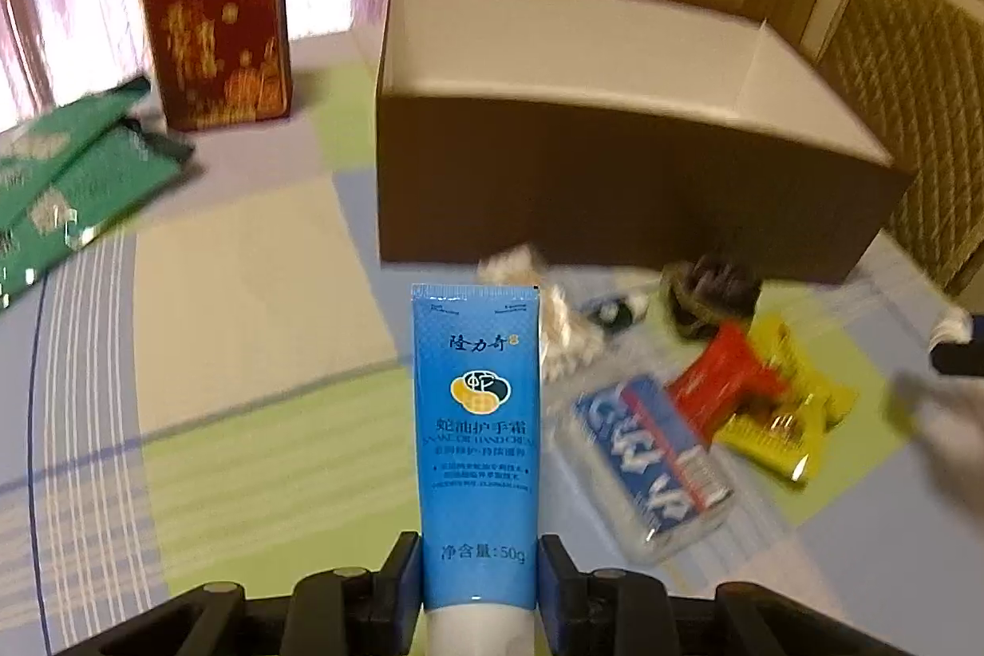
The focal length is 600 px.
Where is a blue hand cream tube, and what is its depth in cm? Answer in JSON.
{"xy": [476, 334], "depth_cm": 14.8}
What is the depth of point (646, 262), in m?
0.359
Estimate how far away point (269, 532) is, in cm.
25.3
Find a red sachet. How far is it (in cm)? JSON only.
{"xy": [728, 374], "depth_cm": 28.2}
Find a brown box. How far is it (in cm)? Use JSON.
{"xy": [595, 126], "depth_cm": 27.3}
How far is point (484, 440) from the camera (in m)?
0.145
